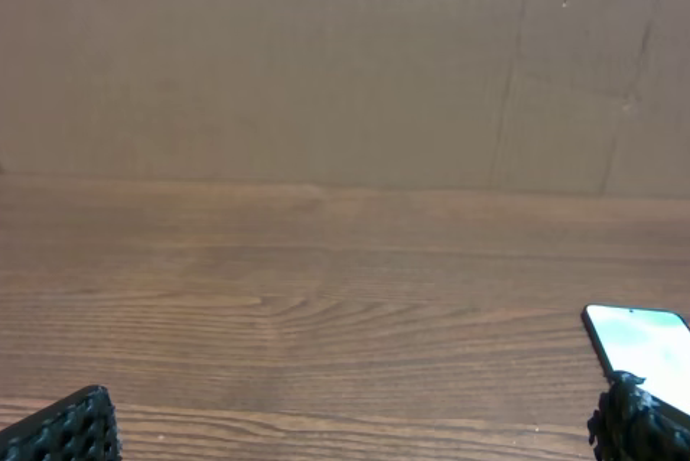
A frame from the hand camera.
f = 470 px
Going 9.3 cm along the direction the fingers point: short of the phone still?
yep
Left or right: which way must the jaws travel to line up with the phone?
right
